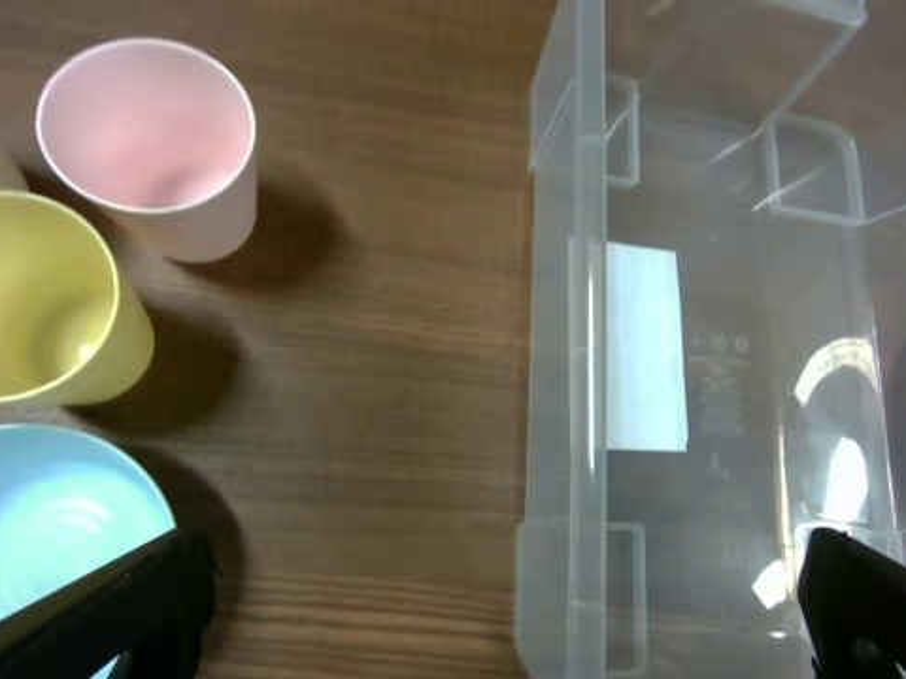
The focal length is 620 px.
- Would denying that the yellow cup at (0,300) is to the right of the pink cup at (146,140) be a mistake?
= no
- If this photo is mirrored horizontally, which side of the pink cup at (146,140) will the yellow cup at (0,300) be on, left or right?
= right
